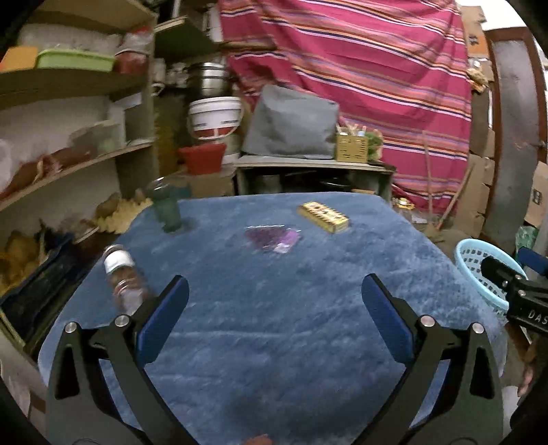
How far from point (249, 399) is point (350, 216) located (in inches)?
17.62

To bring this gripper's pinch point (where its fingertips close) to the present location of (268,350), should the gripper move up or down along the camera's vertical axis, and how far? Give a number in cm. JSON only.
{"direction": "down", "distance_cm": 11.0}

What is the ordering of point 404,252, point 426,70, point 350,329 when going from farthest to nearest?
point 426,70 > point 404,252 > point 350,329

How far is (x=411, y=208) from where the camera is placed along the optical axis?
1093 mm

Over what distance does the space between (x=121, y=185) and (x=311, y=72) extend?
1232 millimetres

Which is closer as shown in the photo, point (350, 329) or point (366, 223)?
point (350, 329)

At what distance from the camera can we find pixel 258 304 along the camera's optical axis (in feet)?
0.87

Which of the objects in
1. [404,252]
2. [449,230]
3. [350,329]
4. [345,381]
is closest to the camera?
[345,381]

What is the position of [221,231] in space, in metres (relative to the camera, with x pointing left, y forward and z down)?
(0.115, 0.450, 0.029)

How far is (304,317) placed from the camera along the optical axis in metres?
0.24

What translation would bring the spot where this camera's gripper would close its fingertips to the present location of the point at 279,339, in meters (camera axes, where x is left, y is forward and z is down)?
(-0.007, 0.083, 0.102)

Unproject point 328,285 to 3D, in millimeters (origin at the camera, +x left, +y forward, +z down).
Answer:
(-80, 295, 99)

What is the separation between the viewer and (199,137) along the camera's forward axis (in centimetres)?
102.5

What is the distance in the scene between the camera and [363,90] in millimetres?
1051

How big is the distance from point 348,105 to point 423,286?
46.53 inches

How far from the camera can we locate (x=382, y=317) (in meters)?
0.08

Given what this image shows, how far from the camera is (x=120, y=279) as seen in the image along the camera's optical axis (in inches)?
9.24

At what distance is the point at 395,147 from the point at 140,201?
153.0cm

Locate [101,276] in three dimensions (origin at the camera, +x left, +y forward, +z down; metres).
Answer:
(0.331, 0.293, 0.111)

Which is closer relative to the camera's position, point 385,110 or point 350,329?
point 350,329

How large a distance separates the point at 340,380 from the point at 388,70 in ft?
4.97

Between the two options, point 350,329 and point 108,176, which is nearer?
point 350,329

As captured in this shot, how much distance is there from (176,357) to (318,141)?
0.96 metres

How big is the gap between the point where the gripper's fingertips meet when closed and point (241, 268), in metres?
0.22

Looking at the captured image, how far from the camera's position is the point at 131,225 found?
1.592 ft

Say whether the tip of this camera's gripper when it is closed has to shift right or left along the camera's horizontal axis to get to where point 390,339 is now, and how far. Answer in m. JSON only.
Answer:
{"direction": "right", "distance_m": 0.051}

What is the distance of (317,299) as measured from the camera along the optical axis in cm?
27.0
